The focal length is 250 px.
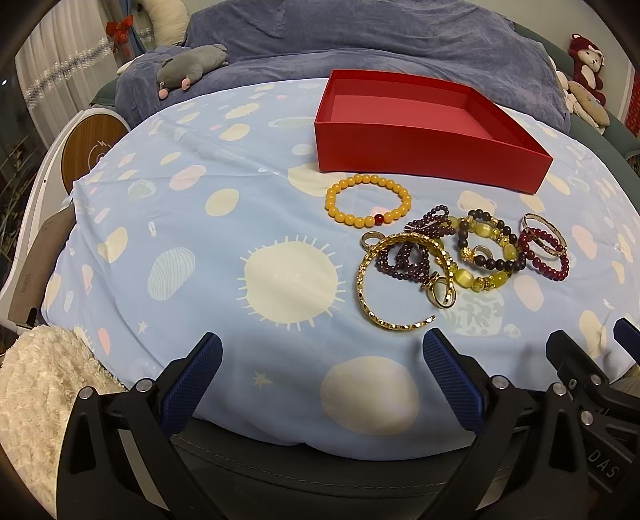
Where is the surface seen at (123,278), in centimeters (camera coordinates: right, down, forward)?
(-17.0, 1.6, 16.2)

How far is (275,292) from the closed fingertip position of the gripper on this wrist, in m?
0.035

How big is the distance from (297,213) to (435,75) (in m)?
0.957

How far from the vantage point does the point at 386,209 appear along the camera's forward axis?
18.2cm

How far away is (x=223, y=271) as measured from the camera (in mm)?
160

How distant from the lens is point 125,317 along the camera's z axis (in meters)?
0.140

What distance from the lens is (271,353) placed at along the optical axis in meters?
0.126

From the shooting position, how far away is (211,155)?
0.254m

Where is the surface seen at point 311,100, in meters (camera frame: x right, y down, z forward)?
(-0.014, -0.255, 0.336)

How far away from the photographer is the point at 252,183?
0.696 ft

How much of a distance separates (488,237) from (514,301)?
56mm

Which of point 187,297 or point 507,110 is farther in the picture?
point 507,110

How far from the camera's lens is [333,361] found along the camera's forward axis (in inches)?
4.79

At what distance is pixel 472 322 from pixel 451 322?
15 millimetres

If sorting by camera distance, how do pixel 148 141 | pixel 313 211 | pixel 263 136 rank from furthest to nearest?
1. pixel 148 141
2. pixel 263 136
3. pixel 313 211

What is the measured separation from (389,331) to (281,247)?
0.294ft

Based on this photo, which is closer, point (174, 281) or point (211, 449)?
point (211, 449)

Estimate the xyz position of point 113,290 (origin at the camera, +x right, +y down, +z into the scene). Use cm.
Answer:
(-17.7, 2.6, 15.5)

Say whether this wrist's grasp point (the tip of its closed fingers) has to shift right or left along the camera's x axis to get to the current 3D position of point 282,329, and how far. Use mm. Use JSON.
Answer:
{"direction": "left", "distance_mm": 21}

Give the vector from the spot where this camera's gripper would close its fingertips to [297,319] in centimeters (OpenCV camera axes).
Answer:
(-1.3, -0.1, 0.7)

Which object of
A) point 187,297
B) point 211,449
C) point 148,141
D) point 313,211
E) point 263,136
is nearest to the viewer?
point 211,449

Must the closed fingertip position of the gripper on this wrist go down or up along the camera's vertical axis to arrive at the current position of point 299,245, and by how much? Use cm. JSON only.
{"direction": "up", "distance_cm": 4.4}

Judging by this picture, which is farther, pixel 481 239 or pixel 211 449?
pixel 481 239

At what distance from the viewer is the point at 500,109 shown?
0.718 feet

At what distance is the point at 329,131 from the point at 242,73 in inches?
36.79

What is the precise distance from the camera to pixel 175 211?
0.664 feet

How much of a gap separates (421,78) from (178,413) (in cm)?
46.8
